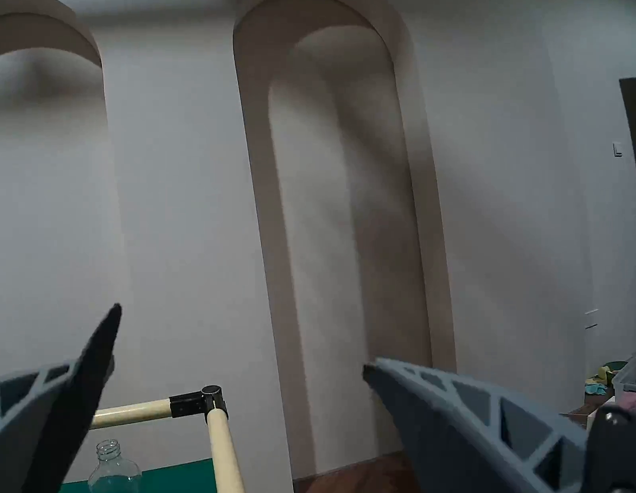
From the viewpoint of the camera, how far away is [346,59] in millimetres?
1800

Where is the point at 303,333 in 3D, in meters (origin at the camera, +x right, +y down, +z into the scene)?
(-0.053, 0.381, 1.709)

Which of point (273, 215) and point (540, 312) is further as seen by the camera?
point (540, 312)

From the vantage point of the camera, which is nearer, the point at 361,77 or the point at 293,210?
the point at 293,210

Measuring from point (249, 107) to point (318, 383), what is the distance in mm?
1247

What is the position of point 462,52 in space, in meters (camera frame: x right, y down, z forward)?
(0.677, -0.882, 1.790)

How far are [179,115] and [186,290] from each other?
643 millimetres

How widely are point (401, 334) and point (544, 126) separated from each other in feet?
4.060

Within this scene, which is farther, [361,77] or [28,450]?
[361,77]

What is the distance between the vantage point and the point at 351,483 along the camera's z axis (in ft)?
5.375

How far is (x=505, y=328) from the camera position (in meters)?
1.829

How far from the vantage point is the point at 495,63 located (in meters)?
1.856

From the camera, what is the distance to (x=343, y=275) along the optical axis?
1.780 m

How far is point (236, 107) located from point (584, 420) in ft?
7.132

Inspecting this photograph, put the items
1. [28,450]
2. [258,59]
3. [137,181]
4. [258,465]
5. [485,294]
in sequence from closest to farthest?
[28,450] < [137,181] < [258,465] < [258,59] < [485,294]

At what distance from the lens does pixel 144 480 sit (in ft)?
1.712

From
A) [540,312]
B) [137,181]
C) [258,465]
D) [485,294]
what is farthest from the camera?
[540,312]

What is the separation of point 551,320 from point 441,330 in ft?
1.958

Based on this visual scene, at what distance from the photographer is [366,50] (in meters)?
1.837

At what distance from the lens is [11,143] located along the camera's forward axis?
128.3 centimetres

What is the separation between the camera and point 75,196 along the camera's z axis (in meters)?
1.371

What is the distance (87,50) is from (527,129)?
2.014 meters

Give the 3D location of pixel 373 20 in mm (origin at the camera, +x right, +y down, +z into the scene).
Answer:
(282, -1061, 1818)
